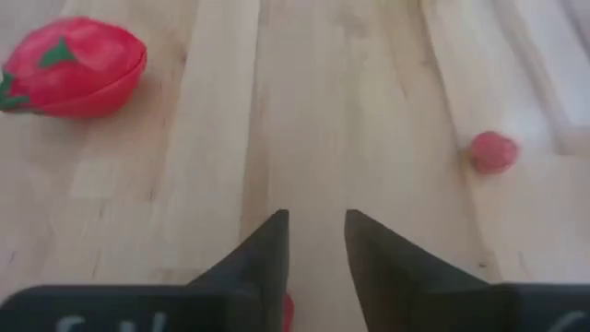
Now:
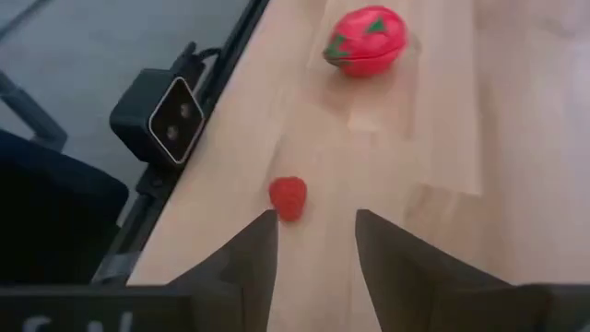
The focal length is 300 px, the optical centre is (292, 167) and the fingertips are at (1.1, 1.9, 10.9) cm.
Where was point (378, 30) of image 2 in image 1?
[59, 62]
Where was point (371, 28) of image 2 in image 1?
[43, 60]
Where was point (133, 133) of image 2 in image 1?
out of view
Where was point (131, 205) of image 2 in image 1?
out of view
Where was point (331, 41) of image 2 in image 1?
[4, 81]
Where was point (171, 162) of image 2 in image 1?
out of view
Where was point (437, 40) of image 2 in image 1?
[209, 46]
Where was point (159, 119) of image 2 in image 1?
out of view
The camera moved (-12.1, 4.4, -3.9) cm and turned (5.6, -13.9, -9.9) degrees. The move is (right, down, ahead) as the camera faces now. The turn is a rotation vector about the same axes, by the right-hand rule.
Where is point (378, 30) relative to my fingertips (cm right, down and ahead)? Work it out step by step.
Match in image 1: (59, 62)
Lens distortion: small
With the camera's turn undone = (59, 62) rotated by (-5.6, 13.9, 9.9) degrees = (178, 79)
Parallax in x = 178 - 378 = -200 px
Pixels from centre = 178 - 292 = -114 px
Depth = (focal length * move right - pixels from centre * move ahead) / parallax = (300 * (-12.1) - (-114) * (-3.9)) / (-200) = (-3630 - 444.6) / (-200) = -4074.6 / (-200) = 20.4 cm
Right of the camera = (x - centre x) * depth / focal length = (378 - 292) * 20.4 / 300 = 5.8 cm
Down from the camera = (y - centre y) * depth / focal length = (30 - 167) * 20.4 / 300 = -9.3 cm
Offset = (right, down, depth) - fingertips = (5.8, -9.3, 20.4) - (1.1, 1.9, 10.9) = (4.7, -11.2, 9.5) cm
Between the fingers? no
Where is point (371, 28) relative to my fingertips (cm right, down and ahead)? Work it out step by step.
Match in image 1: (43, 60)
Lens distortion: small
With the camera's turn undone = (43, 60) rotated by (-5.6, 13.9, 9.9) degrees = (167, 76)
Parallax in x = 167 - 371 = -204 px
Pixels from centre = 167 - 292 = -125 px
Depth = (focal length * move right - pixels from centre * move ahead) / parallax = (300 * (-12.1) - (-125) * (-3.9)) / (-204) = (-3630 - 487.5) / (-204) = -4117.5 / (-204) = 20.2 cm
Right of the camera = (x - centre x) * depth / focal length = (371 - 292) * 20.2 / 300 = 5.3 cm
Down from the camera = (y - centre y) * depth / focal length = (28 - 167) * 20.2 / 300 = -9.4 cm
Offset = (right, down, depth) - fingertips = (5.3, -9.4, 20.2) - (1.1, 1.9, 10.9) = (4.2, -11.3, 9.3) cm
Between the fingers? no
